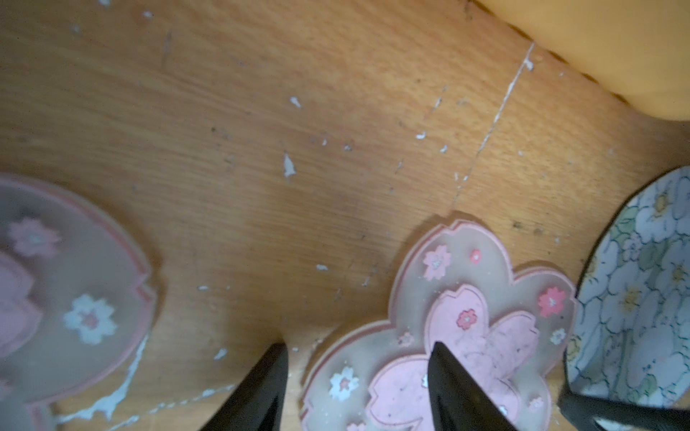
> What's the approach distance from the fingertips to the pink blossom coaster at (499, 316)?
2.8 centimetres.
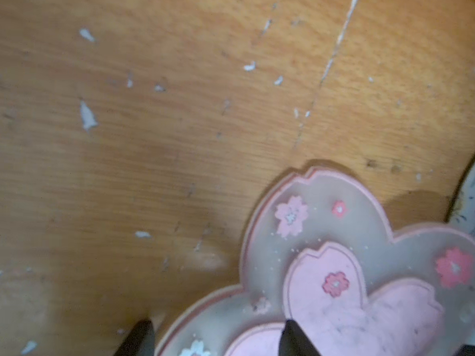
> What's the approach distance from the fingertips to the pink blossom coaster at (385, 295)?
2.6 centimetres.
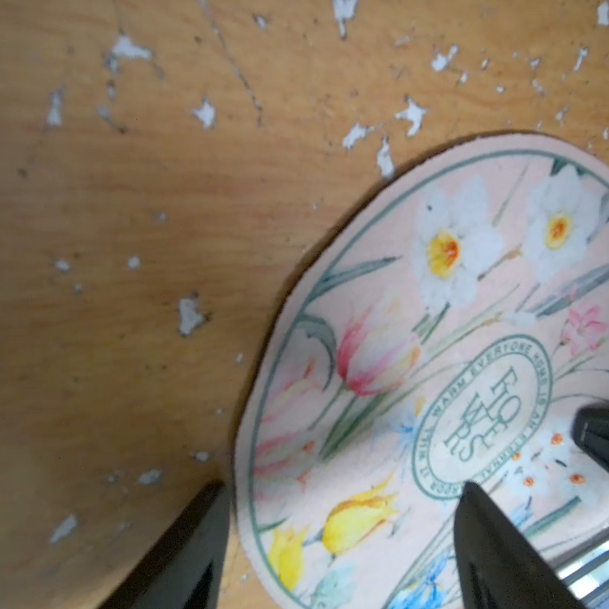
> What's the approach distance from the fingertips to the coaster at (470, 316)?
3.3 centimetres.
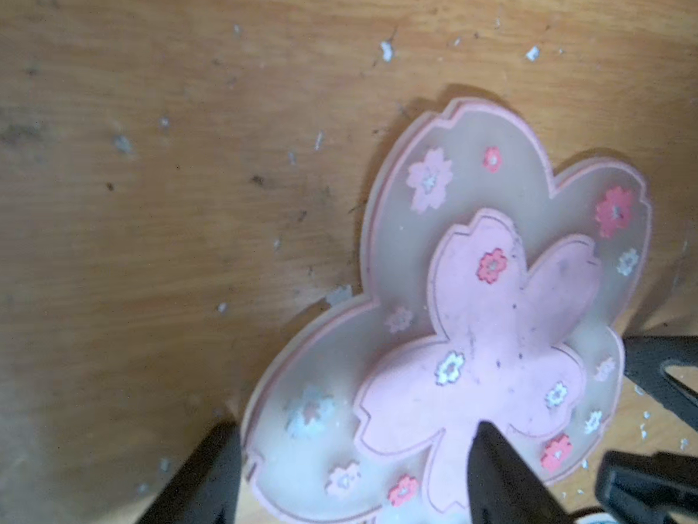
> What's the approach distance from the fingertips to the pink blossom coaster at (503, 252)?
3.7 centimetres.
